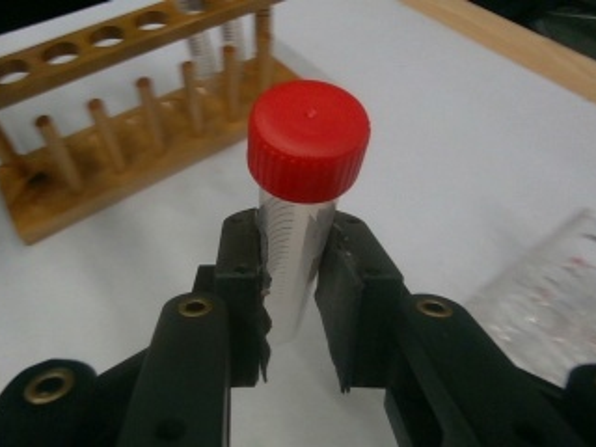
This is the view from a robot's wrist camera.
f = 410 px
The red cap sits 0.06 meters from the camera.
